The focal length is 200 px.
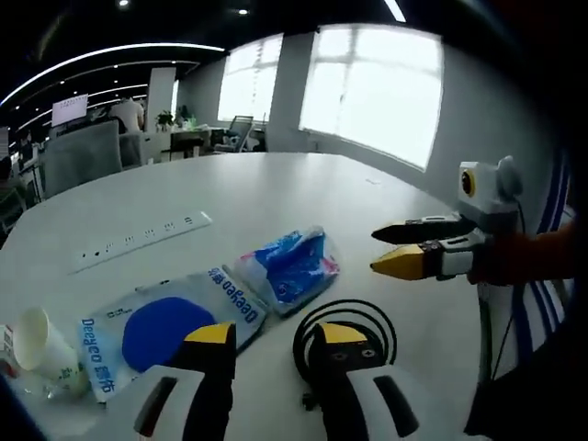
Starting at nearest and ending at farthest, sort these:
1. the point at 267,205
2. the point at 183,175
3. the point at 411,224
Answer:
the point at 411,224 → the point at 267,205 → the point at 183,175

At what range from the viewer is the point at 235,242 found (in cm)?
32.6

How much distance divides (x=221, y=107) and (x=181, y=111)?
2.15m

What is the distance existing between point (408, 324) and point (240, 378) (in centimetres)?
23.1

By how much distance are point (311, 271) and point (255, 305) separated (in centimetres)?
8.8

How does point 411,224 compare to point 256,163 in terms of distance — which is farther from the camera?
point 256,163

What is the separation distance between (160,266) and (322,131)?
2.55 meters

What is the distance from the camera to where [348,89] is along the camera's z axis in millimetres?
1817

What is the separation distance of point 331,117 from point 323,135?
27.6 cm

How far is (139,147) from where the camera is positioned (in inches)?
45.44

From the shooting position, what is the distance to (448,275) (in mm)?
114

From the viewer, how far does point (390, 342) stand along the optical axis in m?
0.19

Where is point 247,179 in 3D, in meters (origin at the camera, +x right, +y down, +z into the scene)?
(-0.119, -0.167, 0.590)

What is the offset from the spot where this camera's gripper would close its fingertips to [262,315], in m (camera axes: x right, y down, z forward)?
(-0.025, 0.046, 0.088)

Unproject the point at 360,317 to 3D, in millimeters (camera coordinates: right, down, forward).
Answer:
(99, 112, 227)

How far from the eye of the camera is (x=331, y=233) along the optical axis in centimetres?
38.7

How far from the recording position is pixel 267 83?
2605 mm

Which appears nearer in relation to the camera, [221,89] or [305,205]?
[305,205]

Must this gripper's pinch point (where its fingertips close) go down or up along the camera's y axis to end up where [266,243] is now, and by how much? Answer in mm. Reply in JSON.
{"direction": "up", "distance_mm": 33}

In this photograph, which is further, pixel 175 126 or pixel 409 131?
pixel 175 126

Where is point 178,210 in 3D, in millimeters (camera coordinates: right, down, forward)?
(-238, -49, 387)

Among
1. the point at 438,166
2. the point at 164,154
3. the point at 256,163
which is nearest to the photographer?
the point at 256,163

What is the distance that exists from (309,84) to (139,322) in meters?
2.98

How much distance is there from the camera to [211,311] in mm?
201

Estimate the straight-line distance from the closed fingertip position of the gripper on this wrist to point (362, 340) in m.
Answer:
0.06

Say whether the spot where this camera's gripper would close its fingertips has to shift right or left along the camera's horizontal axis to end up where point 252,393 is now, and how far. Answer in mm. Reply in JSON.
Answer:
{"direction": "left", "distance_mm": 29}

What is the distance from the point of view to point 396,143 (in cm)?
167.9
